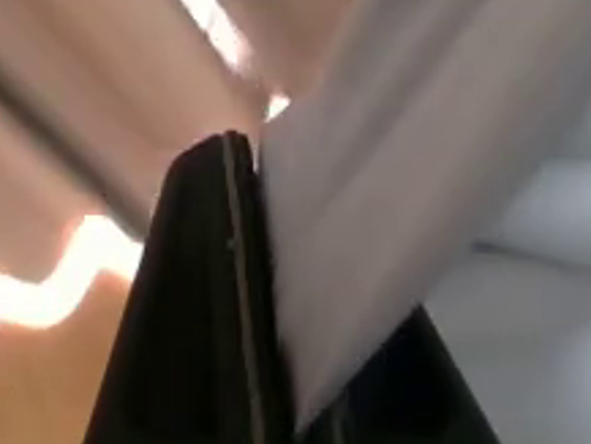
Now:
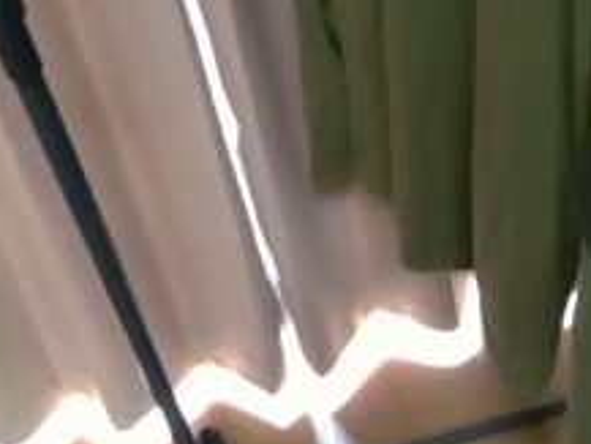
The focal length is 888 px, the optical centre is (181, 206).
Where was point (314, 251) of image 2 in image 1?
[280, 27]
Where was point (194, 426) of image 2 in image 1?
hidden
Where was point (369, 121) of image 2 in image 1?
out of view
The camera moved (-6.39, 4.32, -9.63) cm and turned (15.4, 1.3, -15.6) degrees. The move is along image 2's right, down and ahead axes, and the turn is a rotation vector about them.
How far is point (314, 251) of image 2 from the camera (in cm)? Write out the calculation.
Same point in image 1: (280, 27)
Lens distortion: small
Without the rotation = (280, 27) rotated by (-15.4, -1.3, 15.6) degrees = (270, 295)
Shift in x = 270 - 314 = -44 px
Pixels from centre = 270 - 181 = 89 px
Depth = (focal length · move right - pixels from centre · move ahead) / shift = (888 · (-6.39) - 89 · (-9.63)) / (-44) = (-5674.32 - (-857.07)) / (-44) = -4817.25 / (-44) = 109.5 cm
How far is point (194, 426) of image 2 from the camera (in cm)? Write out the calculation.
Same point in image 1: hidden, so can't triangulate
Depth by eye ≈ 125.8 cm
